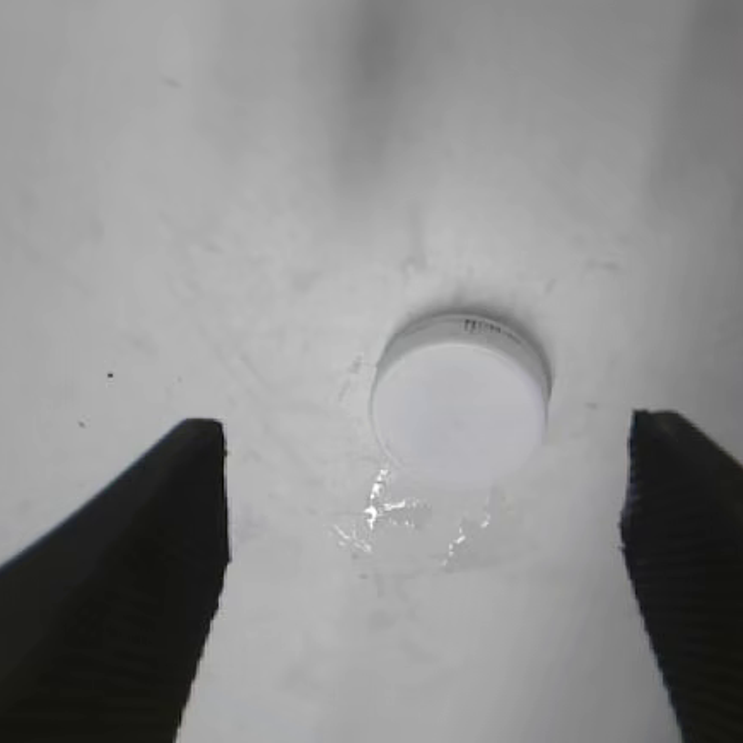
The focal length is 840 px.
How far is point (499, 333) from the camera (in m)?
0.180
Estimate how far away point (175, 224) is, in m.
0.178
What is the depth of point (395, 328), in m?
0.186
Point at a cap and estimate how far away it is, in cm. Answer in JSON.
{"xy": [424, 429], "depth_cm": 18.2}
